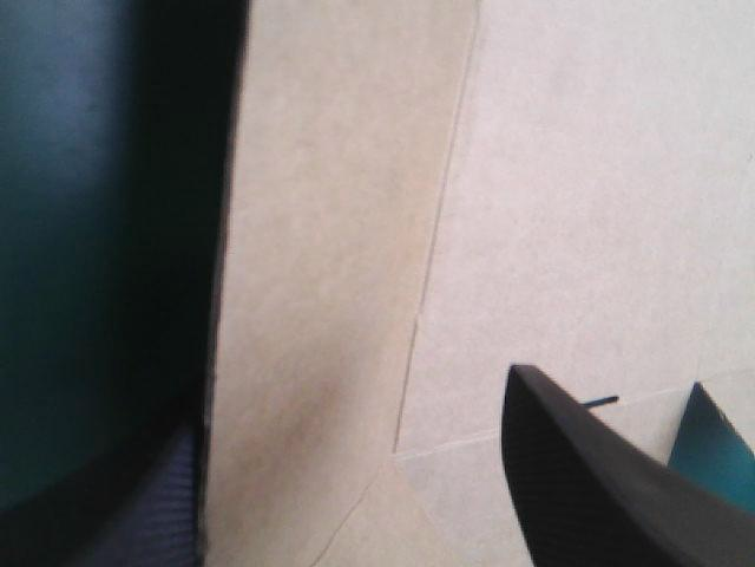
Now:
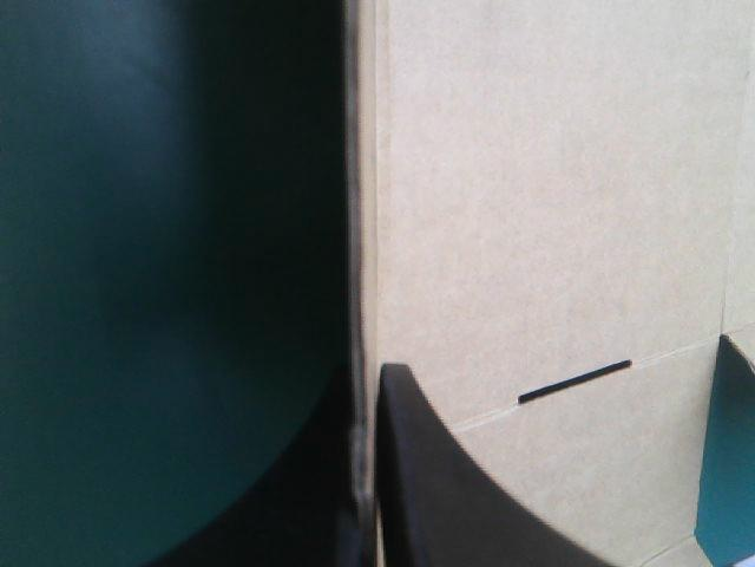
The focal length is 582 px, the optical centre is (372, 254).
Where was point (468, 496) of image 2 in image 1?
on the gripper
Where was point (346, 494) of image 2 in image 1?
on the gripper
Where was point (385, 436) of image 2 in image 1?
on the gripper
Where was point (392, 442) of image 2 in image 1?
on the gripper
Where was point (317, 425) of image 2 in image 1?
on the gripper
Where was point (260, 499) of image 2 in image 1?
on the gripper
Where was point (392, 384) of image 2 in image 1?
on the gripper
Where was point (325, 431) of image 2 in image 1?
on the gripper
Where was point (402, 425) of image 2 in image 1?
on the gripper
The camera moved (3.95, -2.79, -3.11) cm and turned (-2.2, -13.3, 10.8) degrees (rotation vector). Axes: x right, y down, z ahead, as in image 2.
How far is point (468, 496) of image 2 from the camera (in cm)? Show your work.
Match in image 1: it moves with the camera, so can't triangulate
Estimated depth ≈ 7.2 cm
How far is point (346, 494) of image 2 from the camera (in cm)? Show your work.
Match in image 1: it moves with the camera, so can't triangulate
Estimated depth ≈ 7.3 cm
